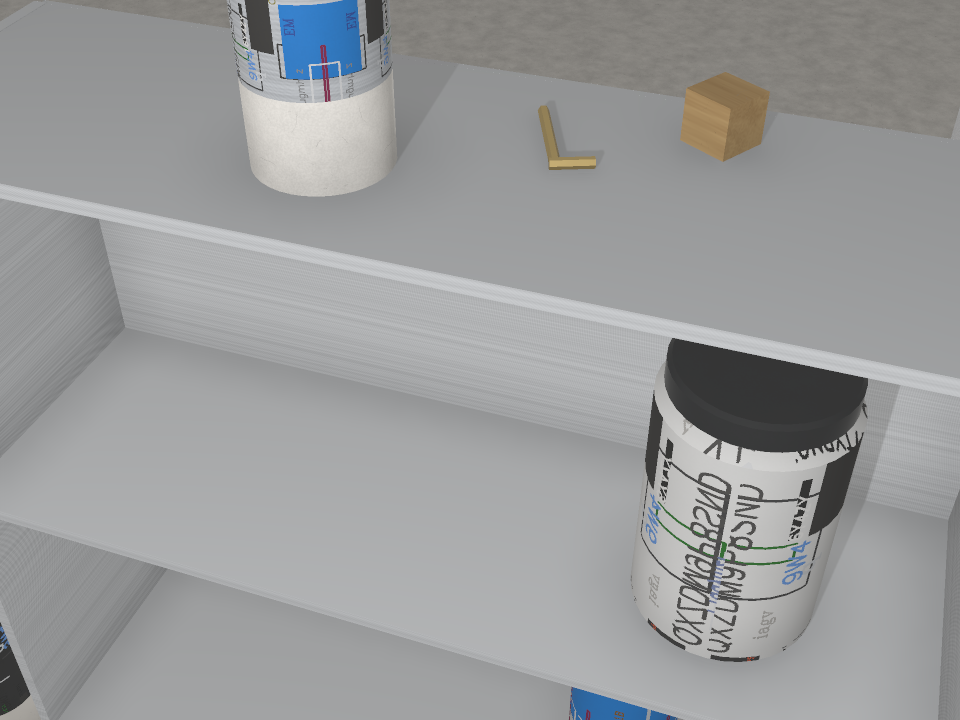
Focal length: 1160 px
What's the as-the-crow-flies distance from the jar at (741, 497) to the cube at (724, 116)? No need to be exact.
It comes to 15 centimeters.

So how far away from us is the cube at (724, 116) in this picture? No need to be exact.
That's 46 centimeters.

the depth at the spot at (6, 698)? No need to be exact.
I'd say 96 centimeters.

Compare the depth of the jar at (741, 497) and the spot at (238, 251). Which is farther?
Farther: the spot at (238, 251)

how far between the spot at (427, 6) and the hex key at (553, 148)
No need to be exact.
About 420 centimeters, straight-line.

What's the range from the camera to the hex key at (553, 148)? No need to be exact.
Estimated at 47 centimeters.

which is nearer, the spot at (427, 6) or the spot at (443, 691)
Going with the spot at (443, 691).

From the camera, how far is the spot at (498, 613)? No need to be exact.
The spot at (498, 613) sits about 56 centimeters away.

